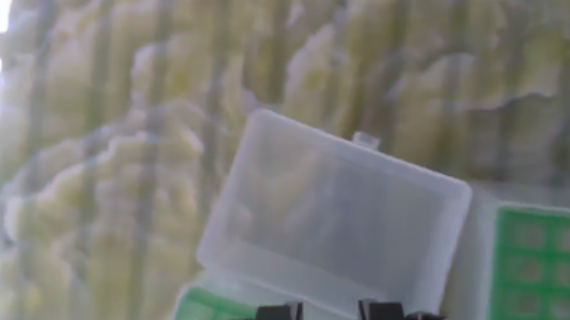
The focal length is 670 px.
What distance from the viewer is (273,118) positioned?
46.0cm

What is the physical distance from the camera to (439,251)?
45.5cm

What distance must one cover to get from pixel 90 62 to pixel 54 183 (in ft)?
0.284

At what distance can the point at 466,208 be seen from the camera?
0.446 metres

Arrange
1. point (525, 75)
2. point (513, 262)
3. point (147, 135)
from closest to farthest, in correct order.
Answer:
1. point (513, 262)
2. point (525, 75)
3. point (147, 135)

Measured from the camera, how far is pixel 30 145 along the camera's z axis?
0.479 meters

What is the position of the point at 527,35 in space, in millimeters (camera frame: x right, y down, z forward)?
(162, -83, 438)

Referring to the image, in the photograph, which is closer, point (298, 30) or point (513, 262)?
point (513, 262)

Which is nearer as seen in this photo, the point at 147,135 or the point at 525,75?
the point at 525,75

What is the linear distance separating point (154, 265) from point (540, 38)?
30.4cm

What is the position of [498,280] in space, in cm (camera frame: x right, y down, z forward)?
(10.4, 5.8, 32.4)

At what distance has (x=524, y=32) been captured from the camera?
1.438ft

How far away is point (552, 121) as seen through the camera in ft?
1.448

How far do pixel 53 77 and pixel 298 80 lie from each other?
6.56 inches

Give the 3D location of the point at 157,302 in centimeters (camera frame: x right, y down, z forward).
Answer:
(-8.7, 9.8, 48.0)

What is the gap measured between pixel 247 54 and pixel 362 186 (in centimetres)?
11.9

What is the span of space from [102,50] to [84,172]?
8.5 cm

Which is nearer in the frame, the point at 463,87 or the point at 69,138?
the point at 463,87

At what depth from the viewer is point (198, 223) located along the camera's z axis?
1.548ft

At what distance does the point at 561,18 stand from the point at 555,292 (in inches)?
7.98

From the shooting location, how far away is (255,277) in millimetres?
471

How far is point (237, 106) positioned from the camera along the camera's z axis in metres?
0.462

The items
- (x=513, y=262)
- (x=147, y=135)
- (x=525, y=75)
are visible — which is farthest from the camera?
(x=147, y=135)
